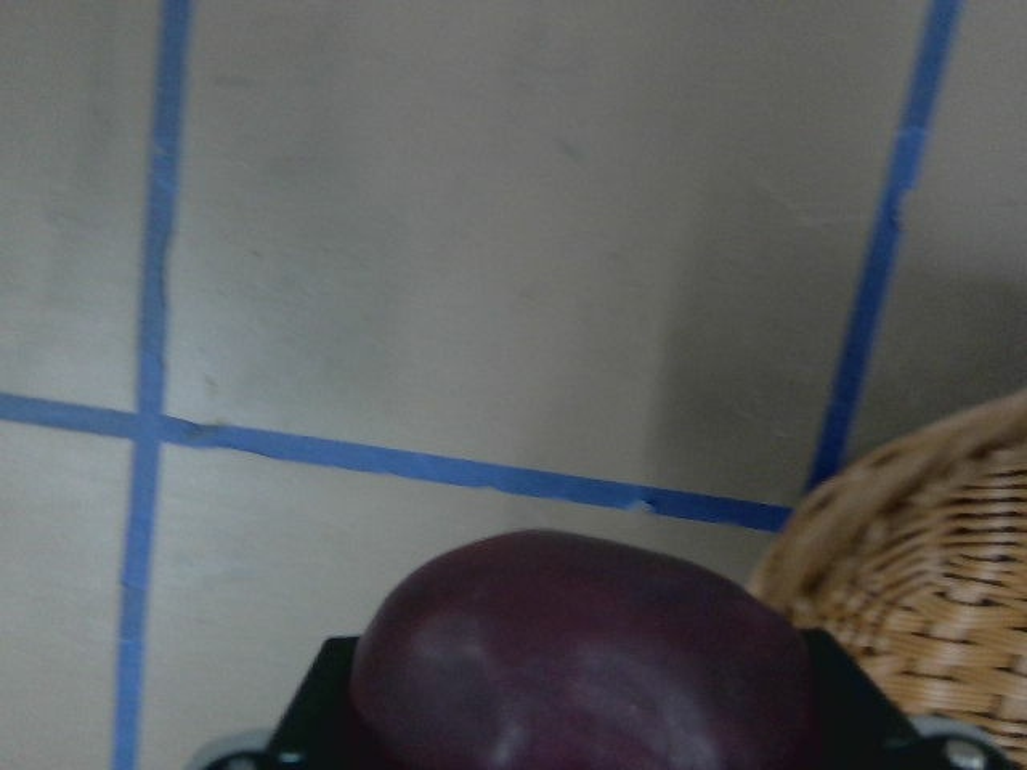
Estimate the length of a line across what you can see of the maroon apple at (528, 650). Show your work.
Physical size ≈ 8.4 cm
Opposite edges: (358, 650), (804, 650)
Size in pixels = 804 - 358 = 446 px
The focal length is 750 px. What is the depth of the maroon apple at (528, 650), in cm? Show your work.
Distance from the camera = focal length × physical size / size in pixels = 750 × 8.4 / 446 = 14.1 cm
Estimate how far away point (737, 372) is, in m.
0.254
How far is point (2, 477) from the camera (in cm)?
26.5
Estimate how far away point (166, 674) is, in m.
0.280
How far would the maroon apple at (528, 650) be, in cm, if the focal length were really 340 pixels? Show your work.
Distance from the camera = focal length × physical size / size in pixels = 340 × 8.4 / 446 = 6.4 cm
